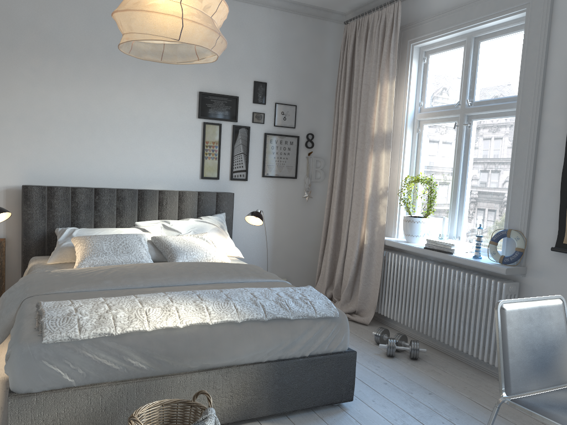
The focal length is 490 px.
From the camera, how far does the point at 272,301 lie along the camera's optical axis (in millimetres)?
2525

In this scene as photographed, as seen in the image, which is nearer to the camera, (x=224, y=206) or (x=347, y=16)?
(x=224, y=206)

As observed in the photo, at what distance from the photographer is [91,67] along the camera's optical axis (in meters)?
3.91

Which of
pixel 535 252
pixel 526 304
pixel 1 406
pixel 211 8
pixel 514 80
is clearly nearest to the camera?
pixel 211 8

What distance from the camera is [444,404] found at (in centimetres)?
277

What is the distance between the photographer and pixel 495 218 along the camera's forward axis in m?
3.43

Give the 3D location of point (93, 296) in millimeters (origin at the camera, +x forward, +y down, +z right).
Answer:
(2583, 394, -998)

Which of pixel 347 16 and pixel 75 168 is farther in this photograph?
pixel 347 16

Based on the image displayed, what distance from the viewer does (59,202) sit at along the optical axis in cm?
377

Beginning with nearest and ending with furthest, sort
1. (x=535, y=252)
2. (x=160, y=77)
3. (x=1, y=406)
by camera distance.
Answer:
(x=1, y=406), (x=535, y=252), (x=160, y=77)

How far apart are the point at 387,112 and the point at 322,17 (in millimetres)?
1421

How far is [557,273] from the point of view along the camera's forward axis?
2.88 metres

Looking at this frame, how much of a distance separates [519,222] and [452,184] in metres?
0.75

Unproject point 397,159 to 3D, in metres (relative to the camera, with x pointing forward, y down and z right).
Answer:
(4.16, -0.53, 0.97)

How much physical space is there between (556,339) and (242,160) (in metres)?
3.11

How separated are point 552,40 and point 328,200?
2.27 m

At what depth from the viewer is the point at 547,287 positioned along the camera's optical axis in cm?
294

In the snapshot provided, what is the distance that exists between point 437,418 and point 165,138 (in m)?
3.02

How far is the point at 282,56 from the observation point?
182 inches

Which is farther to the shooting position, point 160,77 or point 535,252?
point 160,77

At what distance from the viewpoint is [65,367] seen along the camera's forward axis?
200 centimetres

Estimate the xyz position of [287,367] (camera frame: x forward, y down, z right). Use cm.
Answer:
(246, 73, 2)

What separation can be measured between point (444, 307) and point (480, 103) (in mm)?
1487
